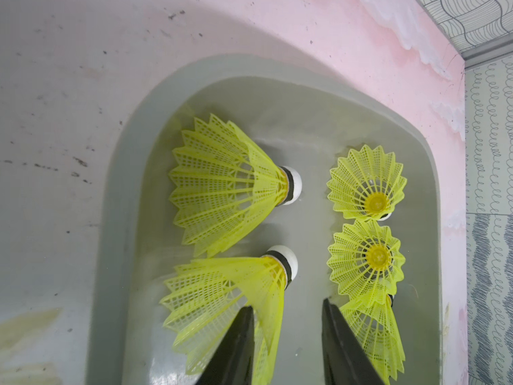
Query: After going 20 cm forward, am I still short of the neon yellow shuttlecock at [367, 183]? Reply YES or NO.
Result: NO
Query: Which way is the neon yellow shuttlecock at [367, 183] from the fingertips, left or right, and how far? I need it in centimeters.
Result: 7.1 cm to the right, more or less.
